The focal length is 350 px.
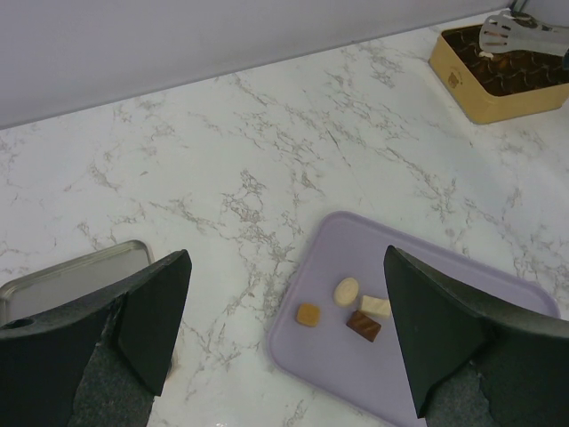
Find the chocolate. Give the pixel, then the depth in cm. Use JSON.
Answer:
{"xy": [347, 290], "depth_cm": 42.3}

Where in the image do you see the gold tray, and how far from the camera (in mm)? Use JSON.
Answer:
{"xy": [480, 107], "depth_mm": 552}

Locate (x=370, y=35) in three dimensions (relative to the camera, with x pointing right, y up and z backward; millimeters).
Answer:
(163, 363, -700)

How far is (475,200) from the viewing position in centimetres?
50.3

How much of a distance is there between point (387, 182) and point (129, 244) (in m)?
0.372

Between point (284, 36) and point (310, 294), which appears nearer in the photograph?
point (310, 294)

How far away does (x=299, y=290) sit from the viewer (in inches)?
17.02

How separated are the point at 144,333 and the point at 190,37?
0.598m

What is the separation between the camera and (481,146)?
1.816 ft

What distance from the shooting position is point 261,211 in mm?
491

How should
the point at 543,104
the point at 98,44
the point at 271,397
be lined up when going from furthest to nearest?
1. the point at 543,104
2. the point at 98,44
3. the point at 271,397

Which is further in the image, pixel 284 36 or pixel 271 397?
pixel 284 36

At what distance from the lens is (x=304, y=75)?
0.633 m

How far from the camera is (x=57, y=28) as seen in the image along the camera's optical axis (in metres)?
0.497

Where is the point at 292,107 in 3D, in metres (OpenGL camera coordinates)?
(0.006, 0.182, -0.592)

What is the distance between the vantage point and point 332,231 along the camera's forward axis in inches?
18.63

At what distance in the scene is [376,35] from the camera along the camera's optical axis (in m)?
0.702

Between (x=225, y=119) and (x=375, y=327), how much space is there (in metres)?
0.395

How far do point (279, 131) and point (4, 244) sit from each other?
42.0 centimetres
